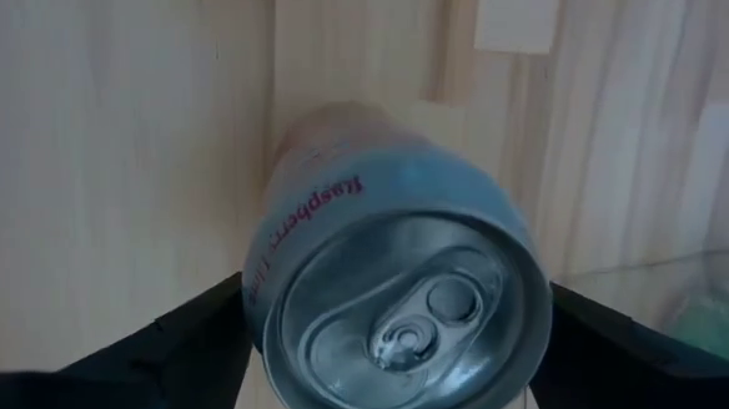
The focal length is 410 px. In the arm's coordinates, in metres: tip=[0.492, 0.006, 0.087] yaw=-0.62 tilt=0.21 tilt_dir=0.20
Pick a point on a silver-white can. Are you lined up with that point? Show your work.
Silver-white can: at (398, 316)
Where the gripper would land: (373, 285)
Error right in the image ≈ -0.003 m
Error up in the image ≈ 0.005 m (measured in the arm's xy plane; from this camera angle, the point appears below the landing spot)
Image right, in the arm's axes = (cos(yaw), sin(yaw)) = (cos(-0.62), sin(-0.62)) = (0.814, -0.581)
Image up, in the arm's axes = (-sin(yaw), cos(yaw)) = (0.581, 0.814)
Move = error right × image right + error up × image up = -0.003 × (0.814, -0.581) + 0.005 × (0.581, 0.814) = (0.000, 0.006) m
New position = tip + move = (0.492, 0.006) + (0.000, 0.006) = (0.492, 0.012) m
Distance to move = √(0.000² + 0.006²) = 0.006 m
Lined up (within 0.02 m)? 0.006 < 0.02, so yes
